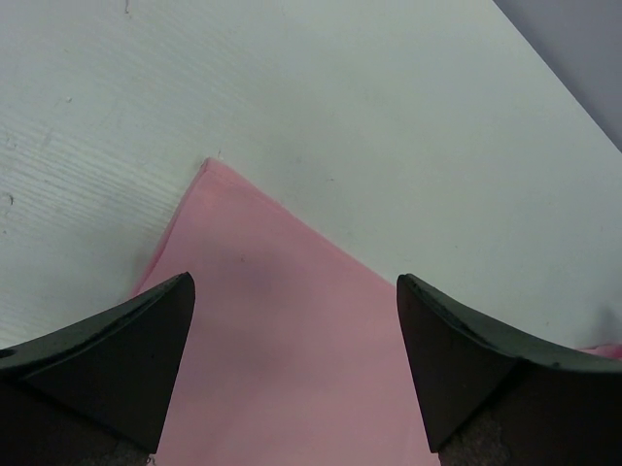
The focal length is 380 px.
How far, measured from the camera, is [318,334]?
0.819ft

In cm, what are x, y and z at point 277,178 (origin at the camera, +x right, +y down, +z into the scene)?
(-1.8, -3.4, 23.4)

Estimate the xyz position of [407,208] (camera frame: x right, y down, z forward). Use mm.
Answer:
(74, -19, 281)

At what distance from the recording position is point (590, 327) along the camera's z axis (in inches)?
15.66

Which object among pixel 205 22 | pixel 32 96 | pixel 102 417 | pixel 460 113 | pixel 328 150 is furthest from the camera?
pixel 460 113

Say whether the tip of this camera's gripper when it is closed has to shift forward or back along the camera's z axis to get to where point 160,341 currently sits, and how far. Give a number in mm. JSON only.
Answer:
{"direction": "back", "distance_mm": 34}

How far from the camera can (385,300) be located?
0.27 m

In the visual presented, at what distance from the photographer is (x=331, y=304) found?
254mm

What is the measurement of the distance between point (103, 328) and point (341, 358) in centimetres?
19.3

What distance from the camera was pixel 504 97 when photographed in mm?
325

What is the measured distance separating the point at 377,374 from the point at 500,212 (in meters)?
0.17

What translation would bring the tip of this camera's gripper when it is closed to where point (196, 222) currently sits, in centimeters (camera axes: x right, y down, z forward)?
(-5.7, -2.4, 6.3)

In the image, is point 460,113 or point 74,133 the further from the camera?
point 460,113

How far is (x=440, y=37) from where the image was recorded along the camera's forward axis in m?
0.29

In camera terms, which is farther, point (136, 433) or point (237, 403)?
point (237, 403)

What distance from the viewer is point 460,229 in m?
0.31

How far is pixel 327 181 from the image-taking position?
0.25m

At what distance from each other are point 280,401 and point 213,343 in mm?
60

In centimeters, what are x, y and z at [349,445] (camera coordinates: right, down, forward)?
(2.9, 14.7, 26.3)

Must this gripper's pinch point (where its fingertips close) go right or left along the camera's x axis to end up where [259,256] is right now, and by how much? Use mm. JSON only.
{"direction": "left", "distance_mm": 24}

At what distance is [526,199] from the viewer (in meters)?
0.34

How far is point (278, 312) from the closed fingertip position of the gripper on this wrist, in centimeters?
9.4

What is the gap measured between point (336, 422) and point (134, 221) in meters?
0.18

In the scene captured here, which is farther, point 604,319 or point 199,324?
point 604,319

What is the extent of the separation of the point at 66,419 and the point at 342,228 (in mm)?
201

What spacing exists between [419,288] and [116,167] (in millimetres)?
160

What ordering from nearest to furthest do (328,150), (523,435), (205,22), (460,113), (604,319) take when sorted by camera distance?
(523,435) < (205,22) < (328,150) < (460,113) < (604,319)
